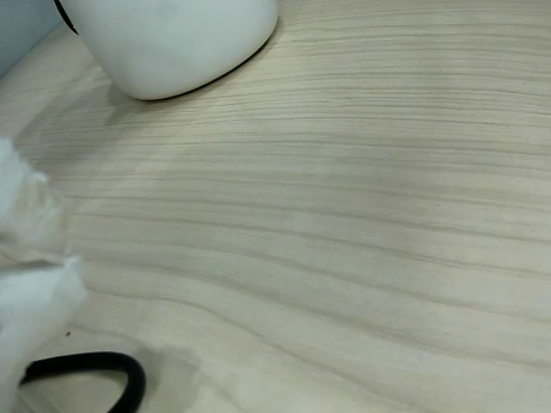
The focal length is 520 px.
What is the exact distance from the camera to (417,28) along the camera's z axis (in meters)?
0.161

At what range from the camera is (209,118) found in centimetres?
16.4

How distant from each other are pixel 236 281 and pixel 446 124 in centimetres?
6.4

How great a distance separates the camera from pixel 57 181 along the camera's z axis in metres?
0.179

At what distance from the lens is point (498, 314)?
8.4 centimetres

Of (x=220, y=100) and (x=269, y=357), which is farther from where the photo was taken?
(x=220, y=100)

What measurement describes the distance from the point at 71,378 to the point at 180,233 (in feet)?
0.159

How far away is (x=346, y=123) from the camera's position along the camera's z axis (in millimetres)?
136

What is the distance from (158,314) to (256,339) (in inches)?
1.08

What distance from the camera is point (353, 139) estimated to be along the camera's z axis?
13.1 centimetres

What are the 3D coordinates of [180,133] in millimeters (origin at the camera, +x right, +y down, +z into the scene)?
(-39, -28, 165)

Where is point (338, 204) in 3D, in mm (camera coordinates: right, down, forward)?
(9, -3, 117)

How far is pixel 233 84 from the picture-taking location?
17.5cm

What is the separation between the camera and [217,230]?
12.5 cm

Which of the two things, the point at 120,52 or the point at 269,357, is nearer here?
the point at 269,357

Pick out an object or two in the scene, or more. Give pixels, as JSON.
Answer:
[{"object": "cable", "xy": [95, 366]}]

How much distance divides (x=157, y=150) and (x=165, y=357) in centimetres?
8.2

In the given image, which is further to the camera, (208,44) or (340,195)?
(208,44)
